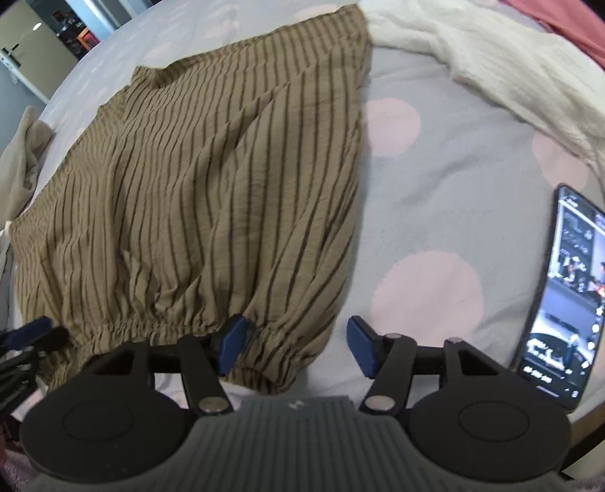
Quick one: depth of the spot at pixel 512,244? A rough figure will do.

0.15 m.

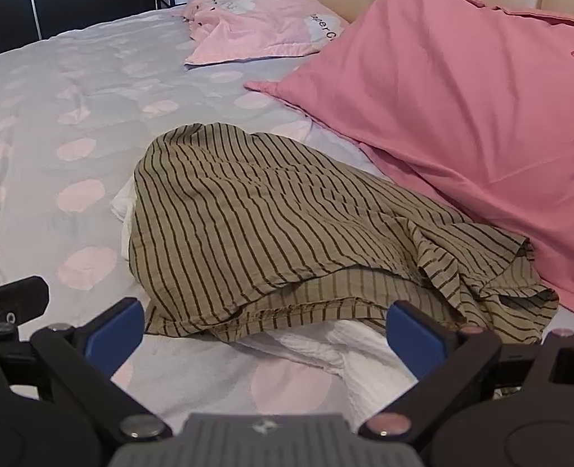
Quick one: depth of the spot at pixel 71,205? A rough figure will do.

0.50 m.

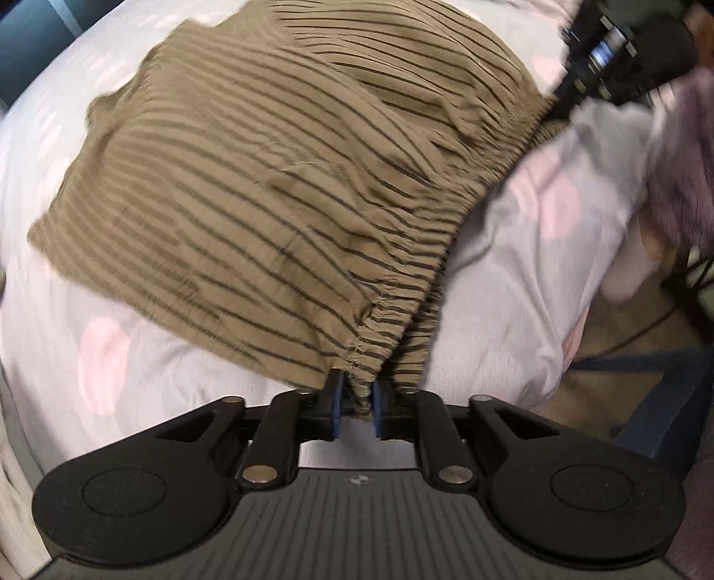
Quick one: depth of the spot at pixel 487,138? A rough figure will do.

0.20 m.

